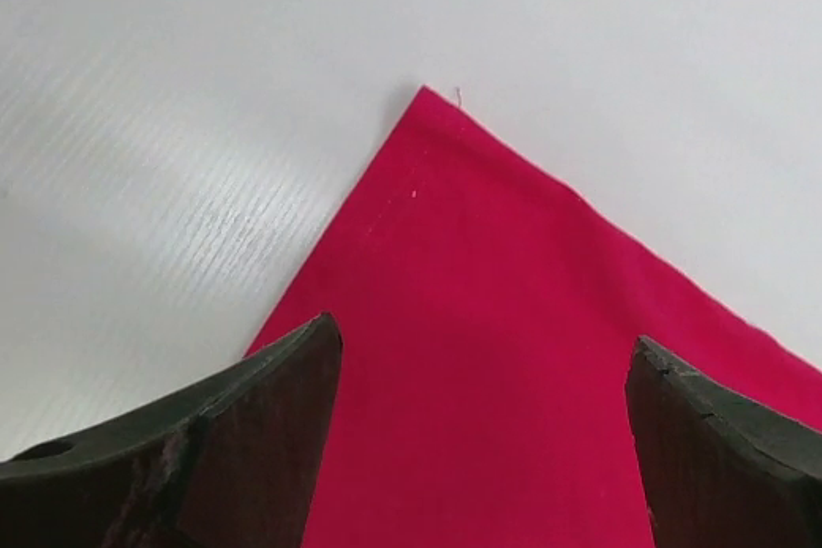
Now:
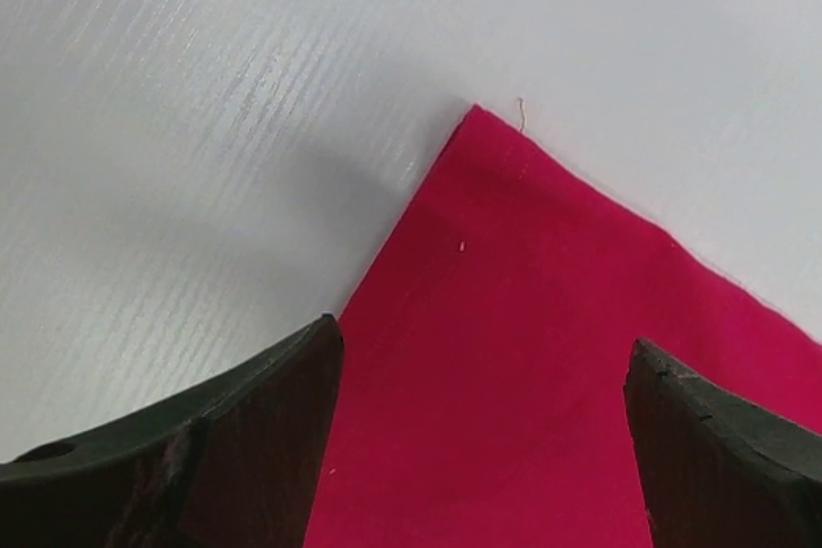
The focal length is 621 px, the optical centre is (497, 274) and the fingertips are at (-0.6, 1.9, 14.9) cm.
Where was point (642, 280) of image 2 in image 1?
[556, 229]
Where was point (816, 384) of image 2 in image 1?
[709, 329]
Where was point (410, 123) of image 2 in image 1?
[370, 99]
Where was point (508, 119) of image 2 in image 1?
[449, 98]
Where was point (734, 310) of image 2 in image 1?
[633, 261]
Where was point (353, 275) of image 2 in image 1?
[314, 229]
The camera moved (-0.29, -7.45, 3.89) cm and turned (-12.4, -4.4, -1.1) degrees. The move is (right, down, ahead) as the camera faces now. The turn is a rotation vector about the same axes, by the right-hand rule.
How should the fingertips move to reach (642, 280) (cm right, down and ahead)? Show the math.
Same point in image 1: (556, 229)
Lens distortion: small
Corrected for the turn = (556, 229) rotated by (12.4, 4.4, 1.1) degrees = (610, 90)
Shift in y = 90 - 280 = -190 px
Pixels from centre = 90 - 274 = -184 px
Depth = (focal length * move down - pixels from centre * move ahead) / shift = (621 * (-7.45) - (-184) * 3.89) / (-190) = (-4626.45 - (-715.76)) / (-190) = -3910.69 / (-190) = 20.6 cm
Right of the camera = (x - centre x) * depth / focal length = (642 - 497) * 20.6 / 621 = 4.8 cm
Down from the camera = (y - centre y) * depth / focal length = (280 - 274) * 20.6 / 621 = 0.2 cm
From the fingertips = (right, down, depth) - fingertips = (4.8, 0.2, 20.6) - (-0.6, 1.9, 14.9) = (5.4, -1.7, 5.7) cm
Would the fingertips close on that exact spot? no
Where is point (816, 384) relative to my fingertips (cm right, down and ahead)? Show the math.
Same point in image 1: (709, 329)
Lens distortion: small
Corrected for the turn = (709, 329) rotated by (12.4, 4.4, 1.1) degrees = (765, 198)
Shift in y = 198 - 384 = -186 px
Pixels from centre = 198 - 274 = -76 px
Depth = (focal length * move down - pixels from centre * move ahead) / shift = (621 * (-7.45) - (-76) * 3.89) / (-186) = (-4626.45 - (-295.64)) / (-186) = -4330.81 / (-186) = 23.3 cm
Right of the camera = (x - centre x) * depth / focal length = (816 - 497) * 23.3 / 621 = 12.0 cm
Down from the camera = (y - centre y) * depth / focal length = (384 - 274) * 23.3 / 621 = 4.1 cm
From the fingertips = (right, down, depth) - fingertips = (12.0, 4.1, 23.3) - (-0.6, 1.9, 14.9) = (12.6, 2.2, 8.4) cm
Would the fingertips close on that exact spot? no
